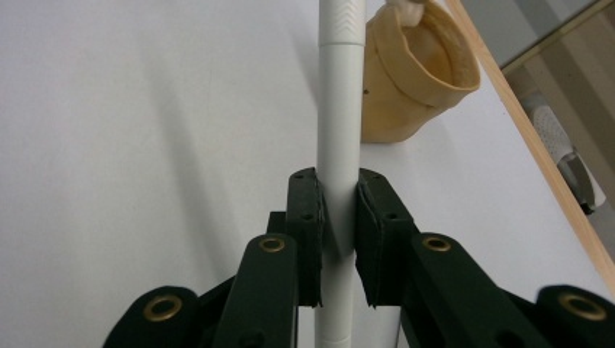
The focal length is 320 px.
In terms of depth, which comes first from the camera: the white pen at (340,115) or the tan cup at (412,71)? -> the white pen
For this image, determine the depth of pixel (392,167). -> approximately 24.2 centimeters
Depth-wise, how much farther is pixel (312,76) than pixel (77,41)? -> approximately 7.2 centimeters
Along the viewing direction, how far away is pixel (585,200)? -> approximately 167.7 centimeters
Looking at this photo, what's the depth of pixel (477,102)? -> approximately 34.2 centimeters
